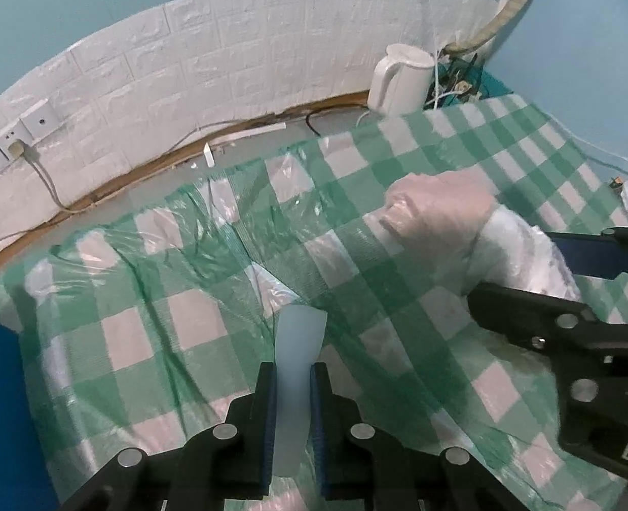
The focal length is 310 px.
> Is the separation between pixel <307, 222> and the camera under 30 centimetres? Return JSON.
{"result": true}
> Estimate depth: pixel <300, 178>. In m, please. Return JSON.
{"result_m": 0.22}
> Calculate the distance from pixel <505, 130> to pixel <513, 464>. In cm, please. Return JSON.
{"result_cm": 33}
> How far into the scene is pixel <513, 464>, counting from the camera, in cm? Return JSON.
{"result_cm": 14}
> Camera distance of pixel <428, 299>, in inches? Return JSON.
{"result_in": 8}
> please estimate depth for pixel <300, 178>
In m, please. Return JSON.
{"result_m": 0.22}
